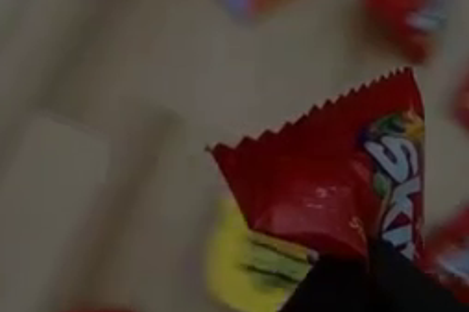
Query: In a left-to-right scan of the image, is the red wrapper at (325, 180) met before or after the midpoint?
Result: After.
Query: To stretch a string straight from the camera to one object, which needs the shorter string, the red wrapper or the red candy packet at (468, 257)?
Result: The red wrapper.
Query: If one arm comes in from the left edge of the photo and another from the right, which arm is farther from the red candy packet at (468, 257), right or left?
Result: Left.
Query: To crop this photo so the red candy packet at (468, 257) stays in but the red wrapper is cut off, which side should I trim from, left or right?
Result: Left.
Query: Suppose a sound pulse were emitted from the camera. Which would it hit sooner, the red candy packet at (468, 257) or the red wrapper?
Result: The red wrapper.
